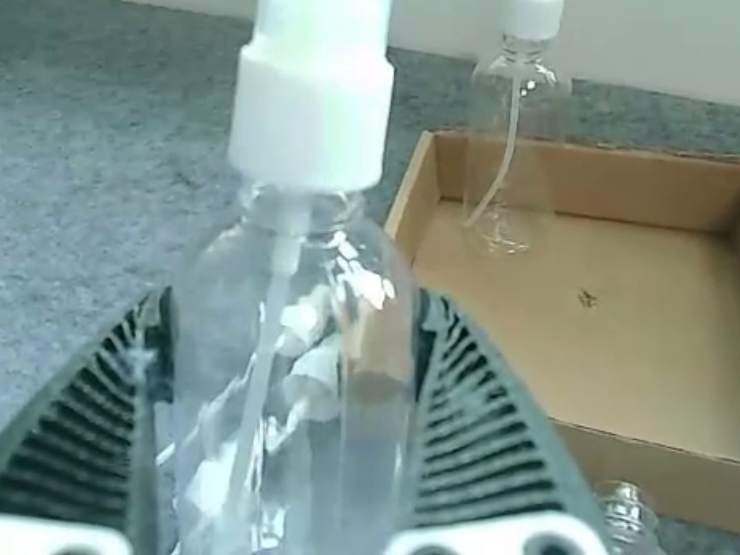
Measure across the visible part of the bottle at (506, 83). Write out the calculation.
True size ≈ 4.0 cm
Endpoints: (471, 81), (569, 89)
Size in the image = √((569 - 471)² + (89 - 81)²) = 98 px
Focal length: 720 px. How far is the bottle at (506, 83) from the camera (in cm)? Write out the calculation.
Distance from the camera = focal length · true size / size in the image = 720 · 4.0 / 98 = 29.4 cm
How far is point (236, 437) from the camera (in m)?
0.111
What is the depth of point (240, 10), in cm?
57.3
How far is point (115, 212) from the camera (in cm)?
38.7
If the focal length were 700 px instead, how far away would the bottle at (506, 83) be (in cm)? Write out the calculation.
Distance from the camera = focal length · true size / size in the image = 700 · 4.0 / 98 = 28.6 cm
